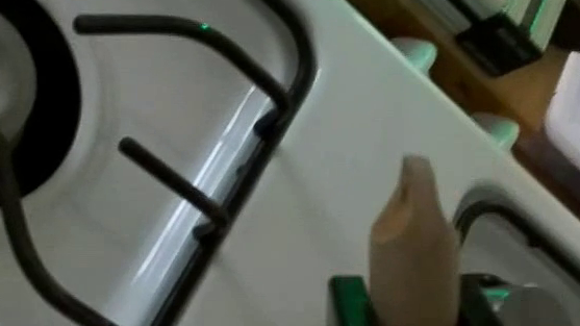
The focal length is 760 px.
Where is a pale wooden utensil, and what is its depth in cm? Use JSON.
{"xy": [417, 257], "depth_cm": 14.4}
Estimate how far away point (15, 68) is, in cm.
28.4
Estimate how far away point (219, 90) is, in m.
0.339
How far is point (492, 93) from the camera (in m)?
0.463
